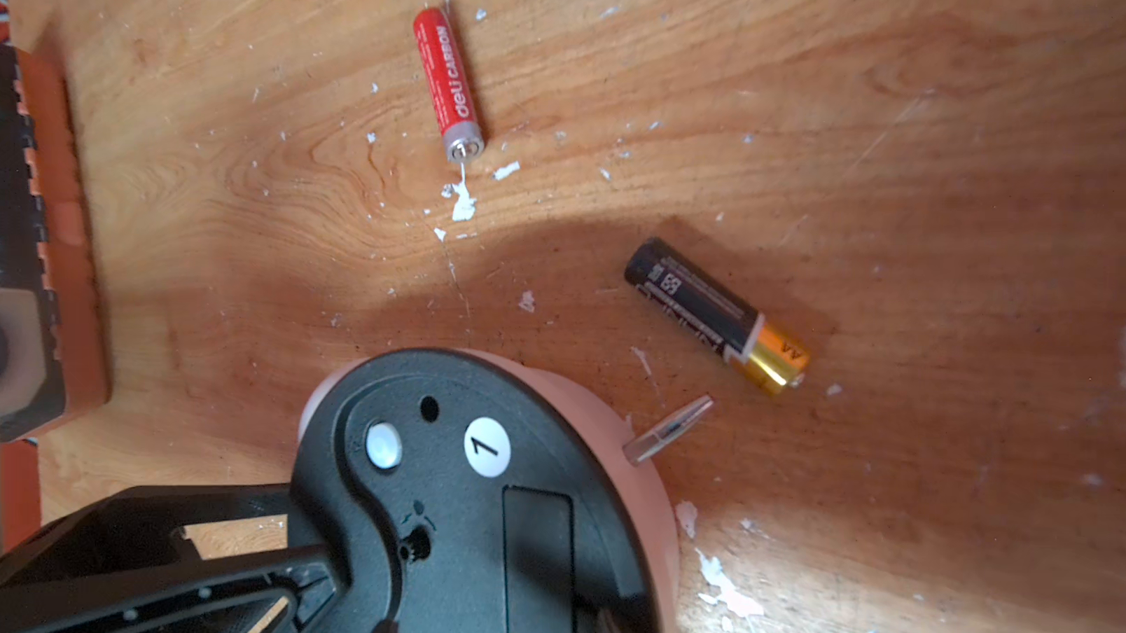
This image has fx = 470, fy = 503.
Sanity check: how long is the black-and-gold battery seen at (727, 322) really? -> 0.049 metres.
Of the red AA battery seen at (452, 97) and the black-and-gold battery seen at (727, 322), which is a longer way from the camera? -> The red AA battery.
